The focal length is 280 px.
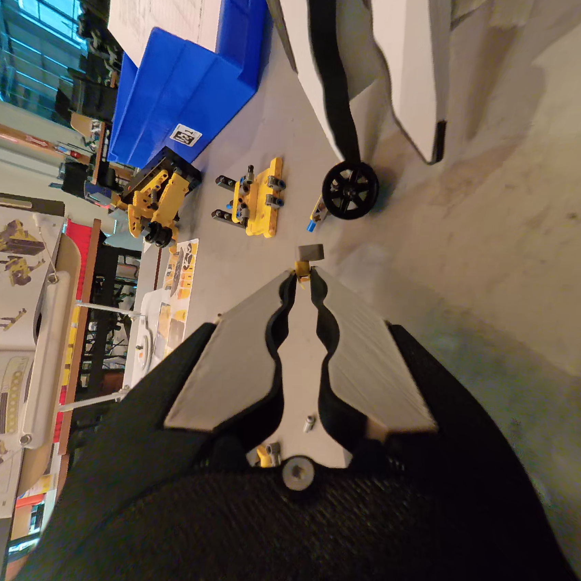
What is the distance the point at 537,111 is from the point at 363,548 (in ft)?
0.518

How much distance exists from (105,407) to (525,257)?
7.559ft

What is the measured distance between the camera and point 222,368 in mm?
79

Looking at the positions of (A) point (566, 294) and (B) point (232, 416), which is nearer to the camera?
(B) point (232, 416)

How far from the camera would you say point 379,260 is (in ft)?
0.512

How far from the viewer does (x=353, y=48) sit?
15.0cm

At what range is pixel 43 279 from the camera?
35.8 cm

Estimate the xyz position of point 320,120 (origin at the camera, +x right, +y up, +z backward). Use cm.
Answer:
(1.8, 9.5, -15.8)

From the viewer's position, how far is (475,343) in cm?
11.3

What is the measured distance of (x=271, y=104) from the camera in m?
0.281

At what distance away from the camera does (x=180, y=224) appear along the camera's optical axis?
45.9 cm

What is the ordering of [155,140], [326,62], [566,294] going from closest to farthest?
[566,294], [326,62], [155,140]

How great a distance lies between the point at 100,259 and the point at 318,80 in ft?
6.013

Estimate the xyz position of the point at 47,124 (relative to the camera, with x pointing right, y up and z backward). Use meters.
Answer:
(-4.155, 2.829, -5.043)

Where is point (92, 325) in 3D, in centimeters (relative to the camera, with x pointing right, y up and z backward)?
(-113.9, -21.4, -164.8)

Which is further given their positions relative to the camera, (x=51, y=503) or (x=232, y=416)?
(x=51, y=503)

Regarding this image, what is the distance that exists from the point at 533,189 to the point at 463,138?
4.3cm

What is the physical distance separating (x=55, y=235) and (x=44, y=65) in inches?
267.12

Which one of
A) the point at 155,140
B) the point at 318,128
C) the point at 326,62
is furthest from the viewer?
the point at 155,140

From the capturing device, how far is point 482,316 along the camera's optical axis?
11.2 centimetres

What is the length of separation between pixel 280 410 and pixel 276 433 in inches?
5.74

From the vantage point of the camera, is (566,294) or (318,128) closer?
(566,294)

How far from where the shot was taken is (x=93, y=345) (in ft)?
5.364
